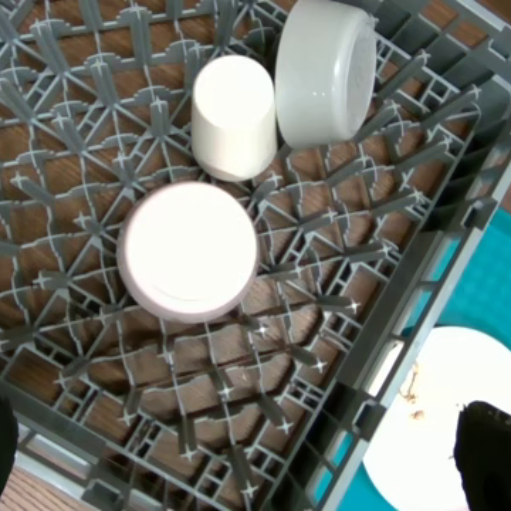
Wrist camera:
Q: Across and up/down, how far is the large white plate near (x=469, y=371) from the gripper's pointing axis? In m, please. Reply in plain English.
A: The alignment correction needed for the large white plate near (x=469, y=371) in the gripper's own frame is 0.228 m to the right and 0.230 m down.
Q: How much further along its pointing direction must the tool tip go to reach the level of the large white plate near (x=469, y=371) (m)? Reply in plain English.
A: Approximately 0.287 m.
